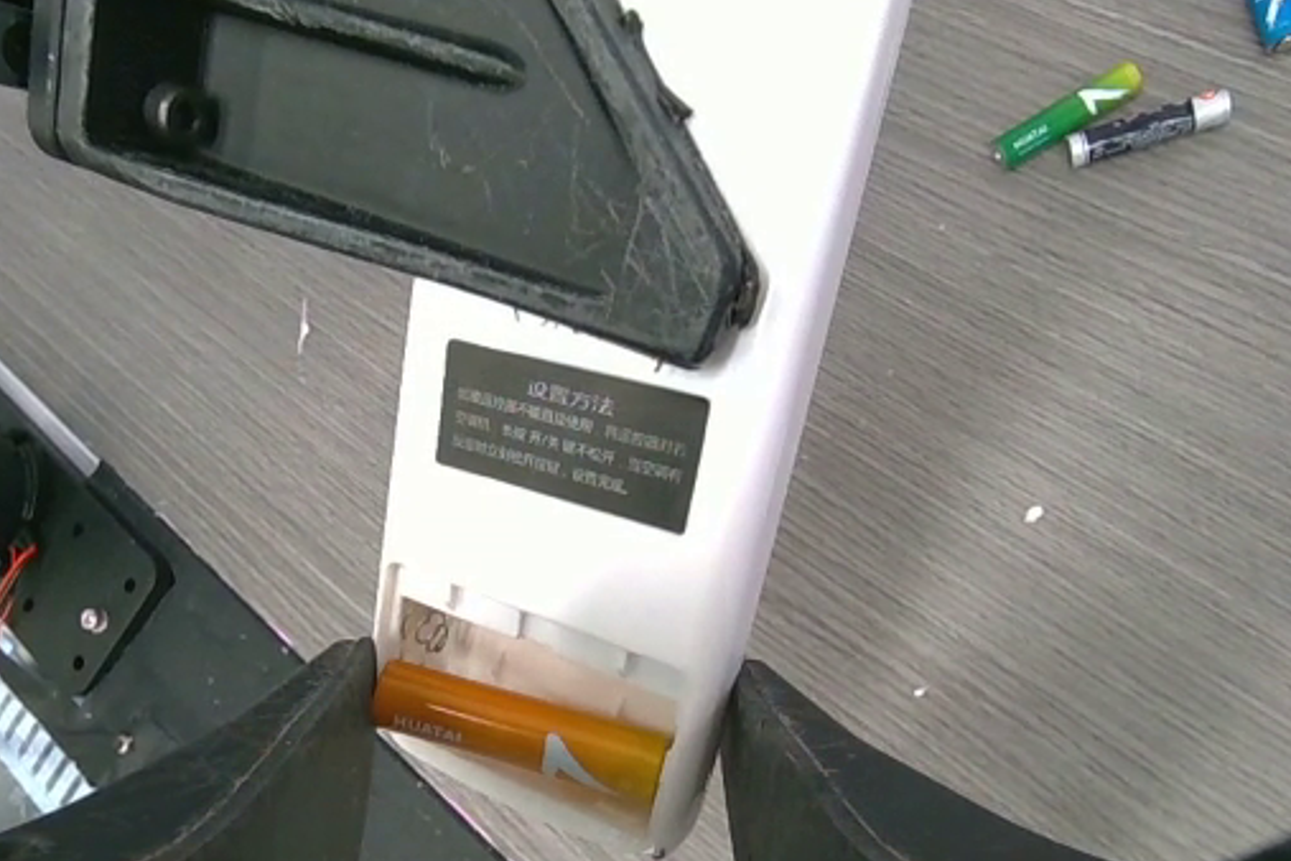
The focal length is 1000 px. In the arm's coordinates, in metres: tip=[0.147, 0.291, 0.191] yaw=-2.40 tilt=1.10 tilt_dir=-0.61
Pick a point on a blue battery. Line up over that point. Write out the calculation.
Blue battery: pixel (1284, 8)
Going straight down, the gripper lands at: (548, 677)
Offset right in the picture ~ 0.149 m
Offset up in the picture ~ 0.193 m
Picture right, in the arm's axes = (cos(yaw), sin(yaw)) = (cos(-2.40), sin(-2.40)) = (-0.737, -0.675)
Picture up, in the arm's axes = (-sin(yaw), cos(yaw)) = (0.675, -0.737)
Move = offset right * picture right + offset up * picture up = 0.149 * (-0.737, -0.675) + 0.193 * (0.675, -0.737) = (0.020, -0.243) m
Goal = tip + move = (0.147, 0.291) + (0.020, -0.243) = (0.167, 0.048) m
Distance to move = sqrt(0.020**2 + (-0.243)**2) = 0.244 m
Lined up before the move (within 0.02 m)? 0.244 >= 0.02, so no
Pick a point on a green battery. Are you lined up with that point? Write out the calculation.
Green battery: pixel (1119, 85)
Going straight down, the gripper lands at: (548, 677)
Offset right in the picture ~ 0.108 m
Offset up in the picture ~ 0.180 m
Picture right, in the arm's axes = (cos(yaw), sin(yaw)) = (cos(-2.40), sin(-2.40)) = (-0.737, -0.675)
Picture up, in the arm's axes = (-sin(yaw), cos(yaw)) = (0.675, -0.737)
Move = offset right * picture right + offset up * picture up = 0.108 * (-0.737, -0.675) + 0.180 * (0.675, -0.737) = (0.042, -0.206) m
Goal = tip + move = (0.147, 0.291) + (0.042, -0.206) = (0.189, 0.085) m
Distance to move = sqrt(0.042**2 + (-0.206)**2) = 0.210 m
Lined up (within 0.02 m)? 0.210 >= 0.02, so no
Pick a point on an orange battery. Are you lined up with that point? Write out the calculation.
Orange battery: pixel (604, 755)
Going straight down, the gripper lands at: (548, 677)
Offset right in the picture ~ 0.014 m
Offset up in the picture ~ -0.011 m
Picture right, in the arm's axes = (cos(yaw), sin(yaw)) = (cos(-2.40), sin(-2.40)) = (-0.737, -0.675)
Picture up, in the arm's axes = (-sin(yaw), cos(yaw)) = (0.675, -0.737)
Move = offset right * picture right + offset up * picture up = 0.014 * (-0.737, -0.675) + (-0.011) * (0.675, -0.737) = (-0.018, -0.001) m
Goal = tip + move = (0.147, 0.291) + (-0.018, -0.001) = (0.129, 0.290) m
Distance to move = sqrt((-0.018)**2 + (-0.001)**2) = 0.018 m
Lined up (within 0.02 m)? 0.018 < 0.02, so yes
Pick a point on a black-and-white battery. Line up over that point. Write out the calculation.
Black-and-white battery: pixel (1142, 131)
Going straight down, the gripper lands at: (548, 677)
Offset right in the picture ~ 0.113 m
Offset up in the picture ~ 0.166 m
Picture right, in the arm's axes = (cos(yaw), sin(yaw)) = (cos(-2.40), sin(-2.40)) = (-0.737, -0.675)
Picture up, in the arm's axes = (-sin(yaw), cos(yaw)) = (0.675, -0.737)
Move = offset right * picture right + offset up * picture up = 0.113 * (-0.737, -0.675) + 0.166 * (0.675, -0.737) = (0.029, -0.199) m
Goal = tip + move = (0.147, 0.291) + (0.029, -0.199) = (0.176, 0.092) m
Distance to move = sqrt(0.029**2 + (-0.199)**2) = 0.201 m
Lined up before the move (within 0.02 m)? 0.201 >= 0.02, so no
